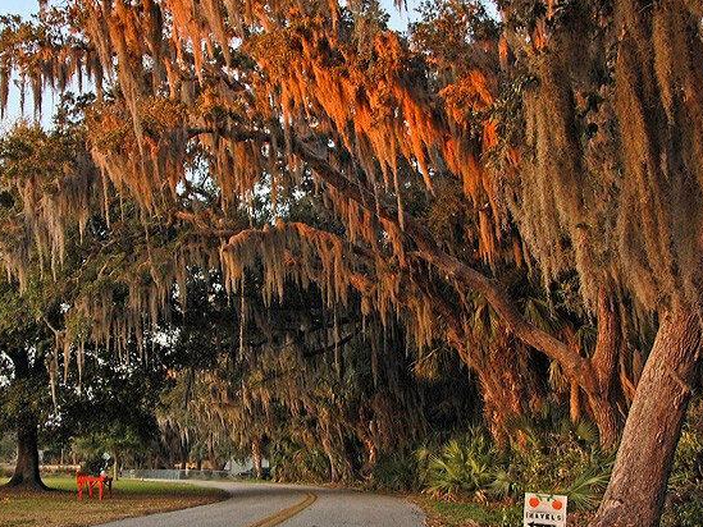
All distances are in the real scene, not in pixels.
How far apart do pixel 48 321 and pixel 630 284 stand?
14090 millimetres

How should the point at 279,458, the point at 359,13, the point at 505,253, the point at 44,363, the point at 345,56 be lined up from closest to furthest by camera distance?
the point at 359,13
the point at 345,56
the point at 505,253
the point at 44,363
the point at 279,458

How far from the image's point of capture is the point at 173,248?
16845mm

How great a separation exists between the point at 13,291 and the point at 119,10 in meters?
10.5

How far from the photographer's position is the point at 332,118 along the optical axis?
13.9 metres

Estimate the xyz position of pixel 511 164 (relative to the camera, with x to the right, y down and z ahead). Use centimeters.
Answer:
(238, -148, 1172)

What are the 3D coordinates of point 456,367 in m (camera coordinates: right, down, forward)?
(2.92, 2.91, 21.81)

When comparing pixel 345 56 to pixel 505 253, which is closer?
pixel 345 56

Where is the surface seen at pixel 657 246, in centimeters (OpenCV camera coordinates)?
(302, -17, 780)

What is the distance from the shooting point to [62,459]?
7577 cm

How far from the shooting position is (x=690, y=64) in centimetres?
780

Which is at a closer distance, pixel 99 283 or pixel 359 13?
pixel 359 13

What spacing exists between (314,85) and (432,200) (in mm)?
6330

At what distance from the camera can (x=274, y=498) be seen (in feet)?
65.6

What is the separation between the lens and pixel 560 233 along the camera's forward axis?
38.0 feet

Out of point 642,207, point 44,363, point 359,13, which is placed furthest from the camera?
point 44,363

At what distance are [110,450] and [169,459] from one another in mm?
18679

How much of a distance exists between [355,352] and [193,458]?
138 ft

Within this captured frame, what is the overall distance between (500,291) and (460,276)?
765 mm

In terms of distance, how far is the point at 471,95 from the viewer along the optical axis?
42.2ft

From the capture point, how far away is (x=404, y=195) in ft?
59.9

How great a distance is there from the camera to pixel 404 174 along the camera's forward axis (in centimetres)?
1778

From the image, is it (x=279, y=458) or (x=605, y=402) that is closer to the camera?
(x=605, y=402)
